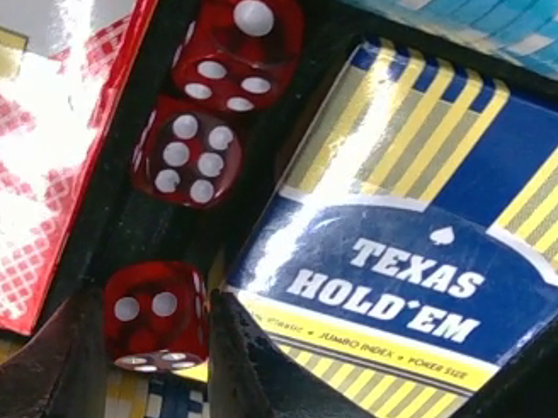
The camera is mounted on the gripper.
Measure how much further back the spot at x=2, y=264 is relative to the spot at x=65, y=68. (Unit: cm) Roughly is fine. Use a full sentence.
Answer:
The extra depth of the spot at x=2, y=264 over the spot at x=65, y=68 is 3 cm.
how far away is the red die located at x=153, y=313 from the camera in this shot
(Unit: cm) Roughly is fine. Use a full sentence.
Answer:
Seen from the camera, the red die located at x=153, y=313 lies at a depth of 14 cm.
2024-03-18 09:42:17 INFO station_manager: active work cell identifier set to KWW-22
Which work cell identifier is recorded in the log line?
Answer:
The recorded work cell identifier is KWW-22.
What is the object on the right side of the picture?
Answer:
It is a blue and yellow box of Texas Hold'em playing cards.
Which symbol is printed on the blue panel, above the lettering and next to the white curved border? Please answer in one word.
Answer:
Spade
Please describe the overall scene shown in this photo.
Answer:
The photo is a close view of gaming items, with translucent red dice bearing white pips lying in a dark space. A blue and yellow striped card box is on one side of them, and a red-edged item with a red and white pattern is on the other. Dark shapes that appear to be gripper fingers are visible along the bottom edge.
